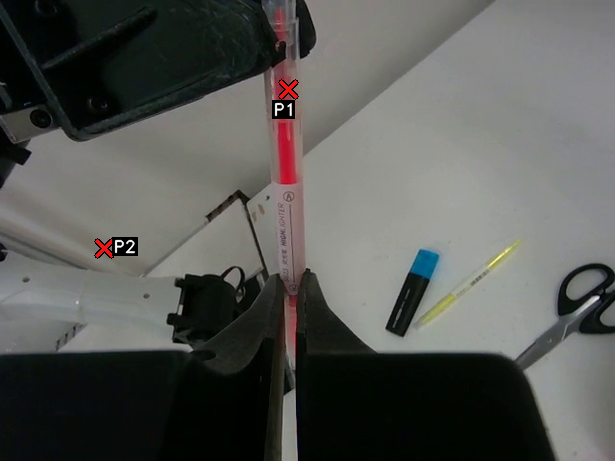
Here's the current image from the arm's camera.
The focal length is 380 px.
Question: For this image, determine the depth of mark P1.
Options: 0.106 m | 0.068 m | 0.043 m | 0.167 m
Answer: 0.106 m

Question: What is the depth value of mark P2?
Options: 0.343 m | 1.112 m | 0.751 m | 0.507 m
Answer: 0.751 m

